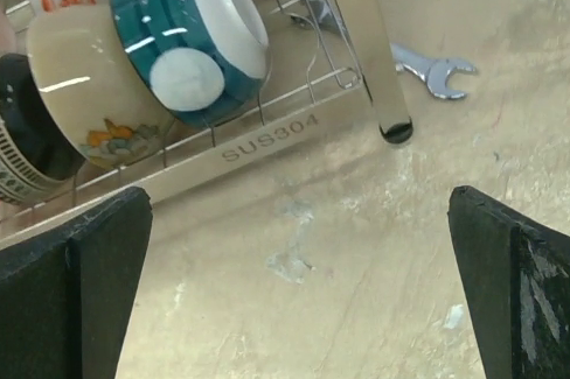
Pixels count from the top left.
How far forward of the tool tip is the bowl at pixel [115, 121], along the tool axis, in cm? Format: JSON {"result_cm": 12.5}
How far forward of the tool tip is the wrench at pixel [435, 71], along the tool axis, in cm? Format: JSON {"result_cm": 19.1}
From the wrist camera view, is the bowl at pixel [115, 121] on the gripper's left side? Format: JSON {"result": true}
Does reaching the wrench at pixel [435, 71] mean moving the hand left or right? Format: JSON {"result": "right"}
